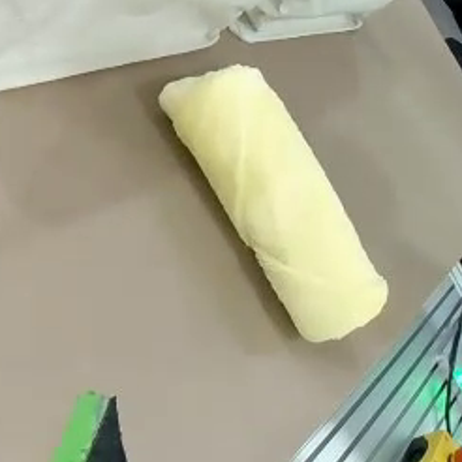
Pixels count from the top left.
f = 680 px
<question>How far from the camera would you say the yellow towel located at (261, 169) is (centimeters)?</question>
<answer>48.2 centimeters</answer>
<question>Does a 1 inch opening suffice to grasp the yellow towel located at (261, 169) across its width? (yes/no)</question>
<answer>No</answer>
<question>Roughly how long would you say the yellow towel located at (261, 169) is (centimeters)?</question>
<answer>21.1 centimeters</answer>
